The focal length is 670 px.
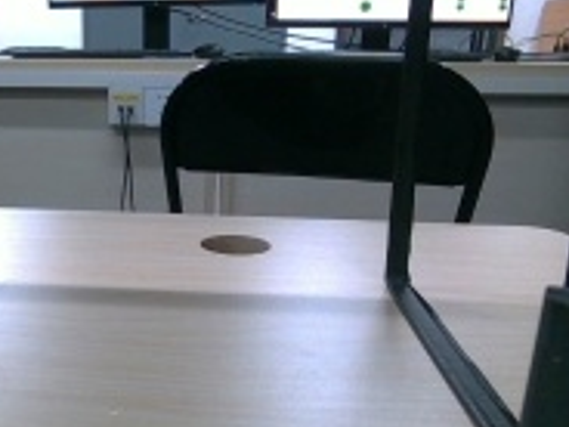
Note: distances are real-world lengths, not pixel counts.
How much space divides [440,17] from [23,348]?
1.678 meters

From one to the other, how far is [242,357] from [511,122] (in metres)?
1.436

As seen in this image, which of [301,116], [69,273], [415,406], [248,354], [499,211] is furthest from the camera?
[499,211]

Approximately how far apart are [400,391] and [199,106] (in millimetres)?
689

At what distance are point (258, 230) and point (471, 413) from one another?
0.274 meters

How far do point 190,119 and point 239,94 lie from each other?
80mm

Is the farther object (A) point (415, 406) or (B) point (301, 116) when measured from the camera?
(B) point (301, 116)

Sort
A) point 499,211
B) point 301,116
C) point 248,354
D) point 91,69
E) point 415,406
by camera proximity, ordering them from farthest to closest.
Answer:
point 499,211 → point 91,69 → point 301,116 → point 248,354 → point 415,406

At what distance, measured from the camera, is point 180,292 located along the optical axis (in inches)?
15.08

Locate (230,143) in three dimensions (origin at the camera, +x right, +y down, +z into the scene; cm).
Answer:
(-7.8, -9.7, 95.8)

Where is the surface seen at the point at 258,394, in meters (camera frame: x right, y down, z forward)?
(-0.011, 0.075, 0.276)

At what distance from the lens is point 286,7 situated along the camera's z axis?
1.785m

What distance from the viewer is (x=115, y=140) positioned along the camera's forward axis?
1.541 m

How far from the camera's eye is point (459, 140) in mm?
930

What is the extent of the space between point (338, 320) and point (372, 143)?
0.602 metres

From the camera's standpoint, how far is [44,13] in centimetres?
425.7

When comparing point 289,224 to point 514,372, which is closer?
point 514,372

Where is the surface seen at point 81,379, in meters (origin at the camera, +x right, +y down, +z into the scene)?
(-0.085, 0.070, 0.272)

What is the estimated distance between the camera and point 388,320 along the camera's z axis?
366 mm

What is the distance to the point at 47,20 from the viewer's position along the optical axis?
14.003 feet

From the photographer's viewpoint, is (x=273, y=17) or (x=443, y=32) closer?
(x=273, y=17)

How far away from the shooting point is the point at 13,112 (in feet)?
4.945

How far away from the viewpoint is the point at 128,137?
1.541 meters
